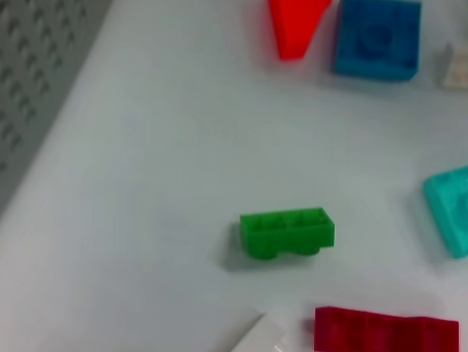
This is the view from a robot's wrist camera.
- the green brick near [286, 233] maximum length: 33 millimetres
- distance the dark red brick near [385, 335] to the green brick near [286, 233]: 49 millimetres
